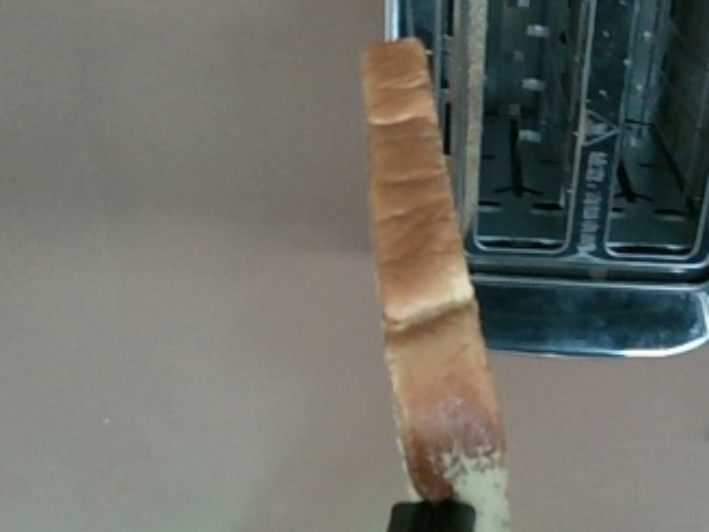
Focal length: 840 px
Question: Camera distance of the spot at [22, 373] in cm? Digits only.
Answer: 63.3

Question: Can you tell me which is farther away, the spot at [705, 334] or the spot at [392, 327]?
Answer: spot at [705, 334]

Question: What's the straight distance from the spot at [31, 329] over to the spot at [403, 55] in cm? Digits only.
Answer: 45.4

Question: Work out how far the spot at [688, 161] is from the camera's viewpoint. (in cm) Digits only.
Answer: 32.1

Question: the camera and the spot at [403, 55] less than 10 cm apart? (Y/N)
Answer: N

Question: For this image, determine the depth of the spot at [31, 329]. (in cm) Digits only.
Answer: 61.1

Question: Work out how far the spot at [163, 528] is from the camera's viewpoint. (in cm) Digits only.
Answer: 70.0

